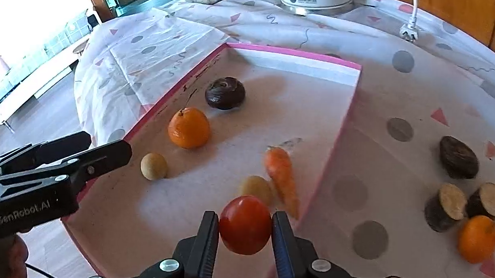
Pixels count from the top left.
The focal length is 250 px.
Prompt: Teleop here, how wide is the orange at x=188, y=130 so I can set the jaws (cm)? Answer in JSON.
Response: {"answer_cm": 4.0}

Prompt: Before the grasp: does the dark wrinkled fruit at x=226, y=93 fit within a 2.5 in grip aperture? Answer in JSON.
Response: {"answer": true}

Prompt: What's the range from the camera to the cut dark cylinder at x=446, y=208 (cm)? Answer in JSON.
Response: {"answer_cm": 13.9}

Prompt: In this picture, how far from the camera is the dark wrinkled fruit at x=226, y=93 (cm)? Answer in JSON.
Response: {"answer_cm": 25.4}

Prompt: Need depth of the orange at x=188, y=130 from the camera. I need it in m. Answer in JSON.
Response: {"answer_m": 0.224}

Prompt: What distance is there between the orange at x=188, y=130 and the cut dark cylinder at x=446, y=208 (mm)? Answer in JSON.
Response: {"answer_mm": 231}

